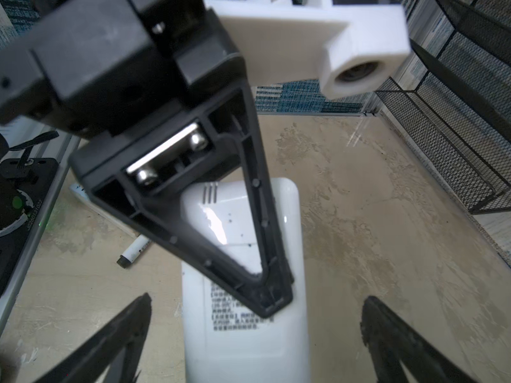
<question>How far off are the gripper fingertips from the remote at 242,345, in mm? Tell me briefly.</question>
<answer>Estimated at 12 mm.</answer>
